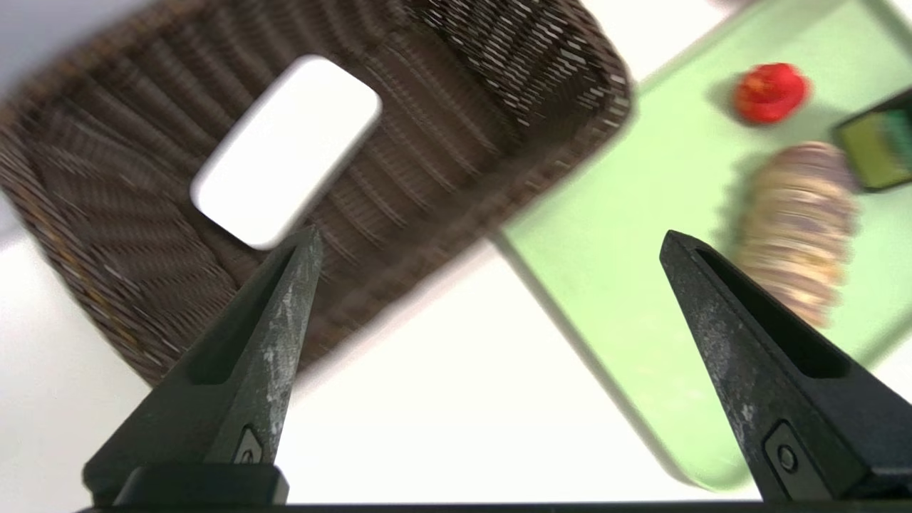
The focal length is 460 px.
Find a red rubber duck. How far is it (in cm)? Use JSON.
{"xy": [769, 90], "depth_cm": 33.2}
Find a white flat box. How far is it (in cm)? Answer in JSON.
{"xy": [284, 150], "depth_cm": 29.8}
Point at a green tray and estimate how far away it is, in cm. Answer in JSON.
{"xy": [641, 199], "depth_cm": 34.9}
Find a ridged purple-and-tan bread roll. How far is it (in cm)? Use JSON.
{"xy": [798, 221], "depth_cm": 31.0}
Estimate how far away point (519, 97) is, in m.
0.325
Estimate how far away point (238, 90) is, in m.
0.300
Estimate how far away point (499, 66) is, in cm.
32.2
